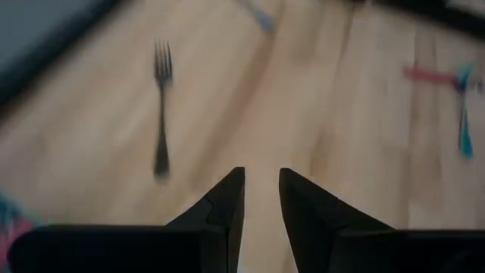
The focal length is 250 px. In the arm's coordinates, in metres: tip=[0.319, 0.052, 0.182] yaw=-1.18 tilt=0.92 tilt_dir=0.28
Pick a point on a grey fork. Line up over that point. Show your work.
Grey fork: at (162, 48)
Going straight down, the gripper lands at: (231, 247)
Error right in the picture ≈ -0.119 m
Error up in the picture ≈ 0.285 m
Picture right, in the arm's axes = (cos(yaw), sin(yaw)) = (cos(-1.18), sin(-1.18)) = (0.381, -0.925)
Picture up, in the arm's axes = (-sin(yaw), cos(yaw)) = (0.925, 0.381)
Move = error right × picture right + error up × picture up = -0.119 × (0.381, -0.925) + 0.285 × (0.925, 0.381) = (0.218, 0.219) m
Goal = tip + move = (0.319, 0.052) + (0.218, 0.219) = (0.537, 0.271) m
Length of the move = √(0.218² + 0.219²) = 0.309 m
Lined up before the move (within 0.02 m)? 0.309 ≥ 0.02, so no
